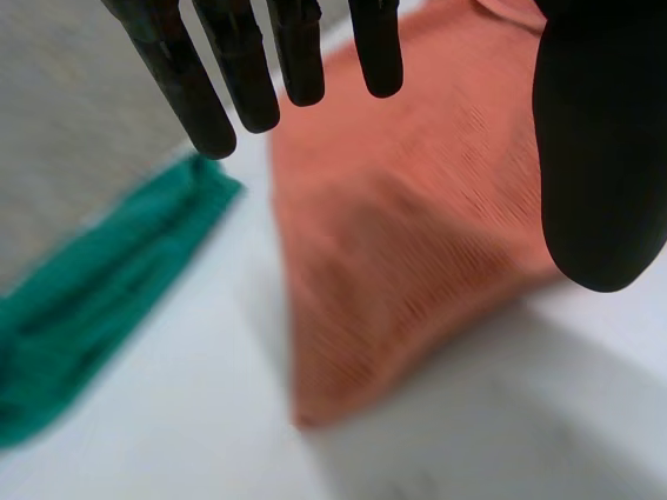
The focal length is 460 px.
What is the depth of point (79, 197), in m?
0.566
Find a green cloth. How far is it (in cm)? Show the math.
Location: (82, 300)
Edge pixels: (51, 257), (135, 327)
Size in pixels = sqrt((135 - 51)^2 + (327 - 257)^2) = 109 px
Physical size: about 6.4 cm
Depth = focal length * physical size / size in pixels = 460 * 6.4 / 109 = 27.0 cm
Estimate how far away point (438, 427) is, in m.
0.141
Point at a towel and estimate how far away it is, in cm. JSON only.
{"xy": [400, 206], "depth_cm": 22.7}
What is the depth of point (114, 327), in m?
0.274
